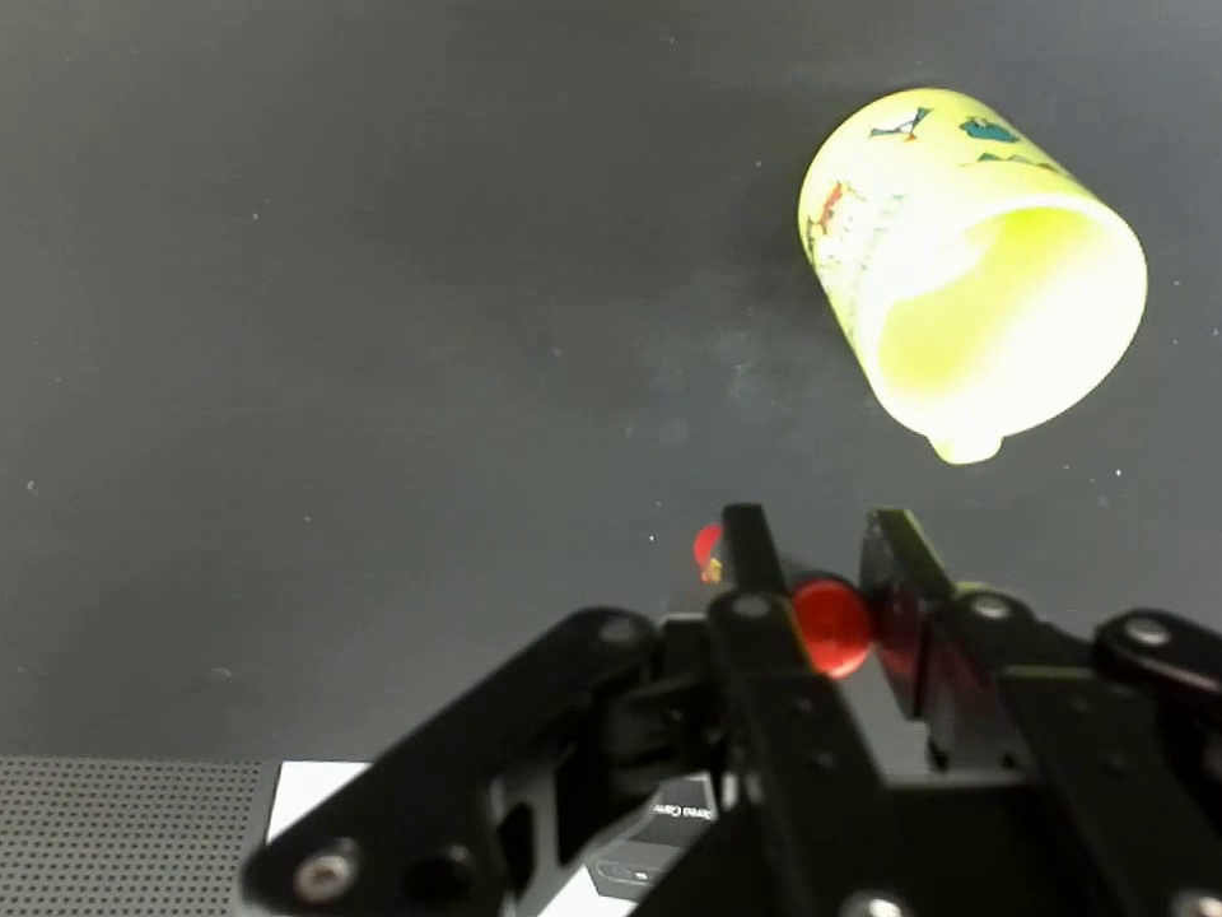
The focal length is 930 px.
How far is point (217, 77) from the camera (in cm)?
30.6
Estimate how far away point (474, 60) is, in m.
0.312
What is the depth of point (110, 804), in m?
0.939
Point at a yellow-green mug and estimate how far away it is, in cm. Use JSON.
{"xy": [980, 265], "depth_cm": 35.4}
